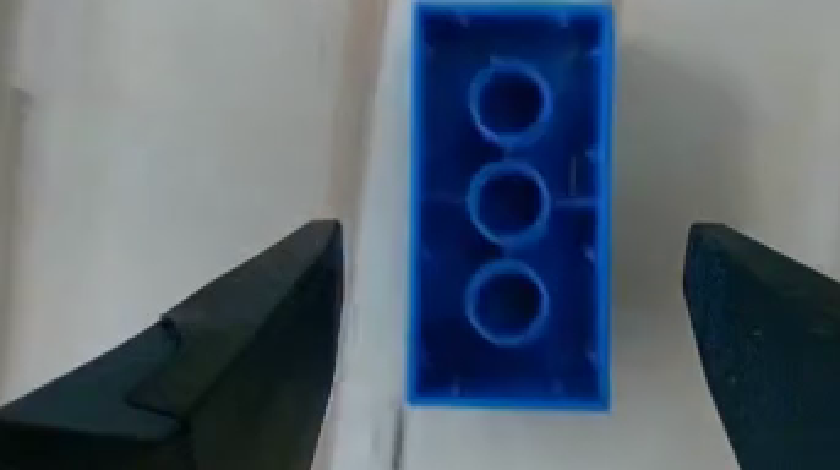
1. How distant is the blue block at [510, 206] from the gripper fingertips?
1.9 centimetres
